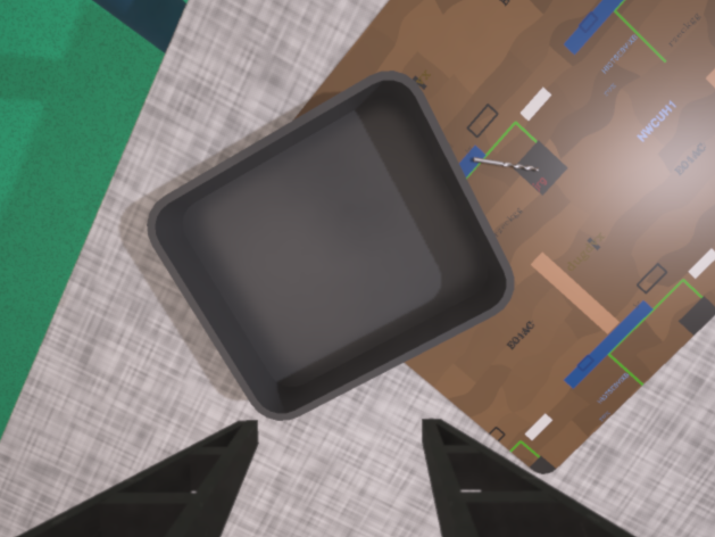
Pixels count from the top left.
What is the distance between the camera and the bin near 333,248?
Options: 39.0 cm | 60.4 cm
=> 39.0 cm
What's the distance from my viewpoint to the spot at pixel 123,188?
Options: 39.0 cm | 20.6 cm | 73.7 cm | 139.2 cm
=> 39.0 cm
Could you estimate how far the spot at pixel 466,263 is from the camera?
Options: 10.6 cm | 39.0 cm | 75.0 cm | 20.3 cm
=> 39.0 cm
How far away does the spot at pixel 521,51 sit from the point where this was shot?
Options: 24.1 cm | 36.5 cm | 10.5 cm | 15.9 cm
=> 36.5 cm
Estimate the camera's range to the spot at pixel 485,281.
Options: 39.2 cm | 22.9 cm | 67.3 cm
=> 39.2 cm
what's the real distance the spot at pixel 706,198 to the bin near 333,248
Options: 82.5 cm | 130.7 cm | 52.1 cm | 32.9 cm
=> 32.9 cm
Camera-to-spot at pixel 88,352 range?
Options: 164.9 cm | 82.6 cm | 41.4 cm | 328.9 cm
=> 41.4 cm
